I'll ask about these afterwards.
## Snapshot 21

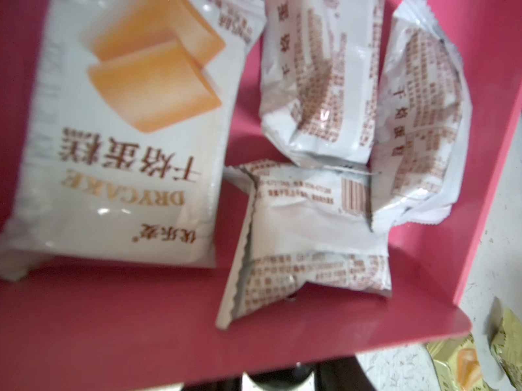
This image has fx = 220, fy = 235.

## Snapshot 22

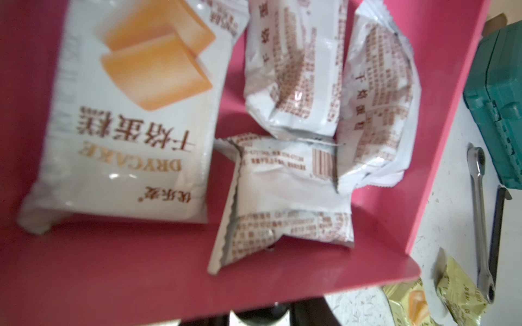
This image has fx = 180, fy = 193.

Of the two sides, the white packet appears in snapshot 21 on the left.
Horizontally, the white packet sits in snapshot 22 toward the left.
